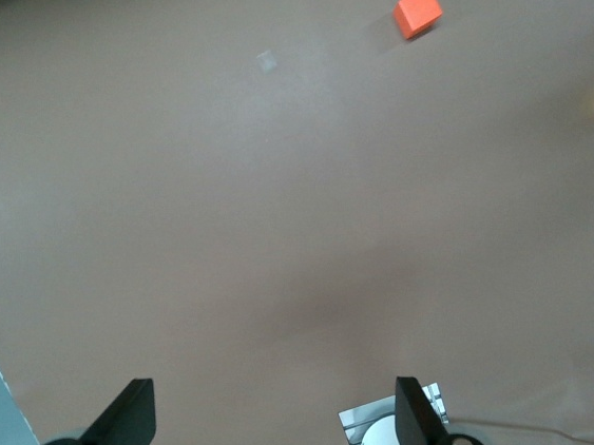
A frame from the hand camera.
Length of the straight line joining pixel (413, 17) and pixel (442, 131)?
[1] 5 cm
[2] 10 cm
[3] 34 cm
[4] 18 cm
4
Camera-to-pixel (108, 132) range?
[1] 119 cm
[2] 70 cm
2
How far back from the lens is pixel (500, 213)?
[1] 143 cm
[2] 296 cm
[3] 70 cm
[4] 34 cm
3
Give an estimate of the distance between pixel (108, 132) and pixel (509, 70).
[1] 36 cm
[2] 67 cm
2
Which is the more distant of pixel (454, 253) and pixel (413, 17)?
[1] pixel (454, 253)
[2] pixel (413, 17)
1
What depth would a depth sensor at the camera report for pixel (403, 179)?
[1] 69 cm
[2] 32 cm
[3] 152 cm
1
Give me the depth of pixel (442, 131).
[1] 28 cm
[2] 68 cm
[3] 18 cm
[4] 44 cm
2
